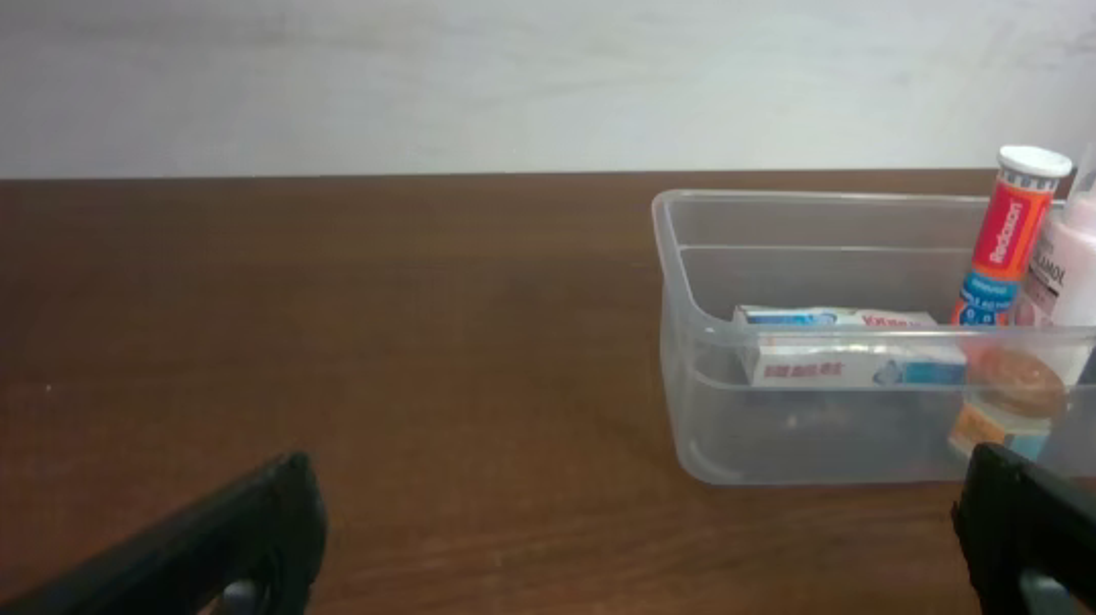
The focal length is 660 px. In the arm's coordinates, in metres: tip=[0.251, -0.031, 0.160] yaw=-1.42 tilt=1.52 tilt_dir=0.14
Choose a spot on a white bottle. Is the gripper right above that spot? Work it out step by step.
White bottle: pixel (1082, 259)
Spot straight below the gripper: below the image
Gap right in the image ≈ 0.239 m
Gap up in the image ≈ 0.235 m
Image right, in the arm's axes = (cos(yaw), sin(yaw)) = (cos(-1.42), sin(-1.42)) = (0.150, -0.989)
Image up, in the arm's axes = (-sin(yaw), cos(yaw)) = (0.989, 0.150)
Move = gap right × image right + gap up × image up = 0.239 × (0.150, -0.989) + 0.235 × (0.989, 0.150) = (0.268, -0.201) m
Goal = tip + move = (0.251, -0.031) + (0.268, -0.201) = (0.519, -0.232) m
Length of the move = √(0.268² + (-0.201)²) = 0.335 m
Lined up (within 0.02 m)? 0.335 ≥ 0.02, so no
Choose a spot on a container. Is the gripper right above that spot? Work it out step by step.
Container: pixel (771, 249)
Spot straight below the gripper: below the image
Gap right in the image ≈ 0.081 m
Gap up in the image ≈ 0.270 m
Image right, in the arm's axes = (cos(yaw), sin(yaw)) = (cos(-1.42), sin(-1.42)) = (0.150, -0.989)
Image up, in the arm's axes = (-sin(yaw), cos(yaw)) = (0.989, 0.150)
Move = gap right × image right + gap up × image up = 0.081 × (0.150, -0.989) + 0.270 × (0.989, 0.150) = (0.279, -0.040) m
Goal = tip + move = (0.251, -0.031) + (0.279, -0.040) = (0.530, -0.071) m
Length of the move = √(0.279² + (-0.040)²) = 0.282 m
Lined up (within 0.02 m)? 0.282 ≥ 0.02, so no
